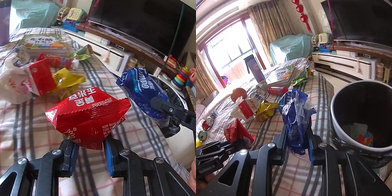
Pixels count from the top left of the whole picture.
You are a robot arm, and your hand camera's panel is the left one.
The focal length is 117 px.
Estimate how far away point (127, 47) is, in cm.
103.5
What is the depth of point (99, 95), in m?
0.104
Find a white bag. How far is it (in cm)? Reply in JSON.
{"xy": [5, 82], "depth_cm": 13.4}
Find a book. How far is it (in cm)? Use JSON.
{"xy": [43, 44], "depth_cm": 32.9}
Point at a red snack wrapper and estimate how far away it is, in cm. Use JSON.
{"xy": [88, 112], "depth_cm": 9.1}
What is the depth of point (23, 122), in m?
0.155
